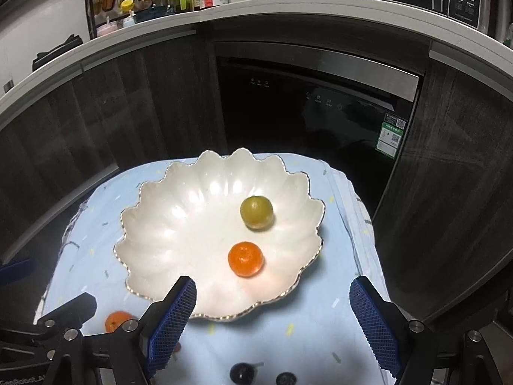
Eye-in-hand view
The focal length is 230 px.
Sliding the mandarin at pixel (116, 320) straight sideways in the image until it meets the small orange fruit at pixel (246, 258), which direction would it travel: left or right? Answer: right
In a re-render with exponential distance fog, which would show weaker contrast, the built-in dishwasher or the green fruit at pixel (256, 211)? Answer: the built-in dishwasher
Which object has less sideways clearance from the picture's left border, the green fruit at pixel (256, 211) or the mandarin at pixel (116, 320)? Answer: the mandarin
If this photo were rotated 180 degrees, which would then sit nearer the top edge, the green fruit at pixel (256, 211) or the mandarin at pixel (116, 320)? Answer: the mandarin
